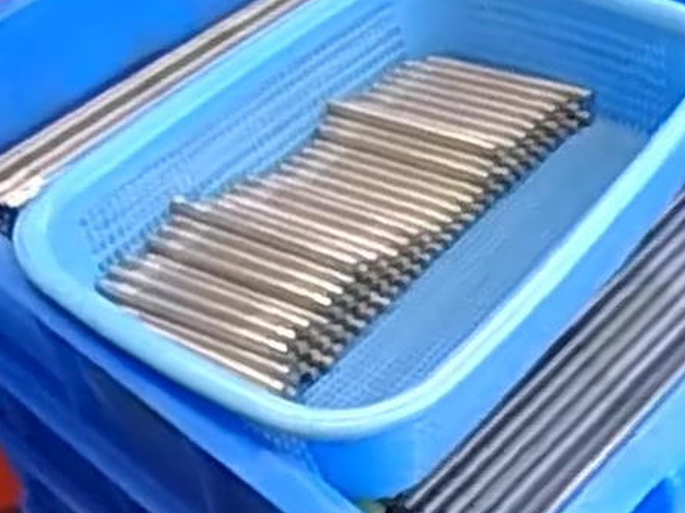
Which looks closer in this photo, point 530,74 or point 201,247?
point 201,247

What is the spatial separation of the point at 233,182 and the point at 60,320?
129mm

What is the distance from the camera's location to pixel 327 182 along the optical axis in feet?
1.907

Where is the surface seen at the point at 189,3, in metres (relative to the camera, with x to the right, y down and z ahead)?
(-0.085, -0.142, 0.696)

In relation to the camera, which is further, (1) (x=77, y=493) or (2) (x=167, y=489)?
(1) (x=77, y=493)

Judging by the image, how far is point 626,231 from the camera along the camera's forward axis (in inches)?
20.90

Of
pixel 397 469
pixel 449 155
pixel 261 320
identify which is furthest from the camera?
pixel 449 155

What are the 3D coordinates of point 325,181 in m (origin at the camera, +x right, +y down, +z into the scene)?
(-0.008, -0.036, 0.582)

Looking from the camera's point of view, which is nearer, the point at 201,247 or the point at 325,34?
the point at 201,247

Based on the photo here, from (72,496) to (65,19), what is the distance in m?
0.253

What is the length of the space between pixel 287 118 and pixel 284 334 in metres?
0.137

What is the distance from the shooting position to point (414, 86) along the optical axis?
24.29 inches

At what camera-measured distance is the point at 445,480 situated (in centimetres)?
46.3

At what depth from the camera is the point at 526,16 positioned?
1.960 ft

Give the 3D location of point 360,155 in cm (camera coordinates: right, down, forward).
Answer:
(0.9, -4.9, 59.2)

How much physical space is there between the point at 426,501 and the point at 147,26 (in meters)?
0.335

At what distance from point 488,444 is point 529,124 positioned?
0.185 meters

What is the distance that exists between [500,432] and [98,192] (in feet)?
0.643

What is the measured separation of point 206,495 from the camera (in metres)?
0.514

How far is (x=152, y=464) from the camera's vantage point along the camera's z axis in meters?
0.527

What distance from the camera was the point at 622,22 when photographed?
0.566 metres

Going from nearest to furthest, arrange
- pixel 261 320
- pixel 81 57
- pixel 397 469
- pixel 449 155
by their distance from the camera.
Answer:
1. pixel 397 469
2. pixel 261 320
3. pixel 449 155
4. pixel 81 57

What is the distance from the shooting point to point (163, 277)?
20.61 inches
